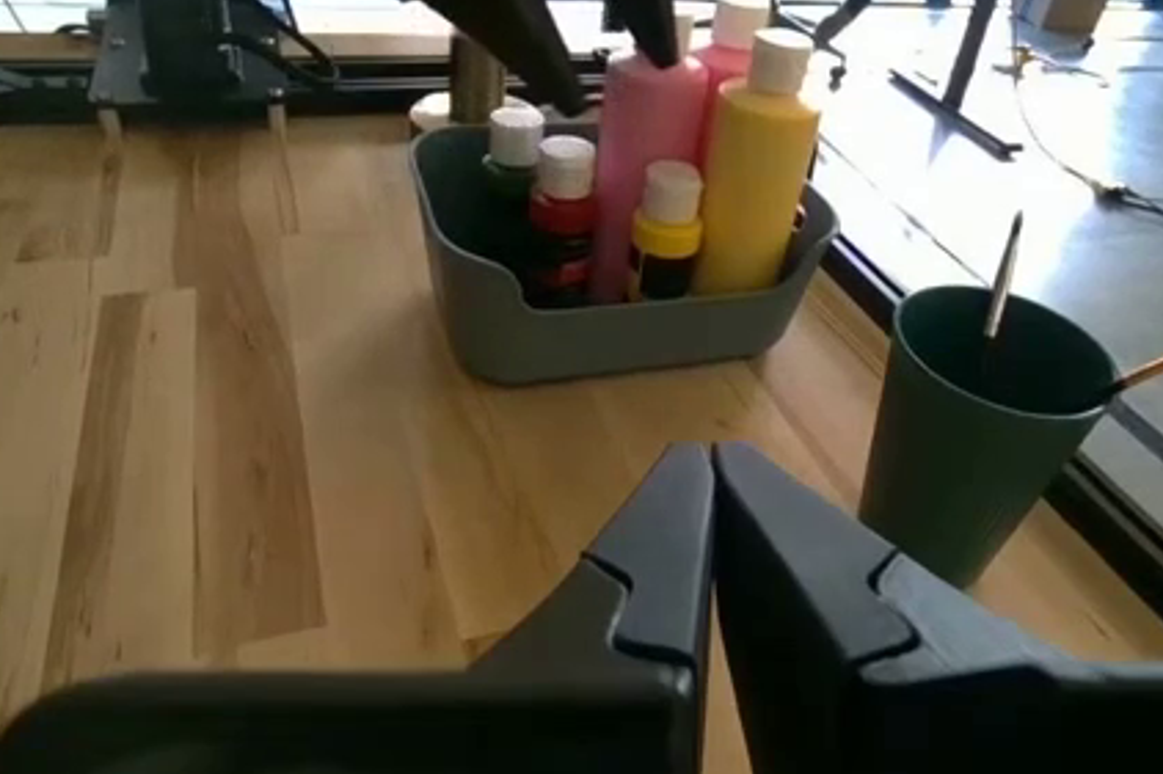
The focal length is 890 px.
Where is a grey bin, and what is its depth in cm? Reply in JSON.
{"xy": [519, 345], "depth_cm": 41.6}
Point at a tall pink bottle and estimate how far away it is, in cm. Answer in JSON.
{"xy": [654, 97], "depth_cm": 42.2}
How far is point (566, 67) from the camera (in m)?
0.34
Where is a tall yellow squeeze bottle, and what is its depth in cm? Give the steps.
Location: (764, 117)
Edges: (741, 291), (778, 29)
Size in pixels = sqrt((778 - 741)^2 + (291 - 29)^2) = 265 px
Real size: about 12.8 cm
Distance from the camera = focal length * real size / size in pixels = 890 * 12.8 / 265 = 43.0 cm
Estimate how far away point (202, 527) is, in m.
0.34
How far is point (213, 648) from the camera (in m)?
0.30
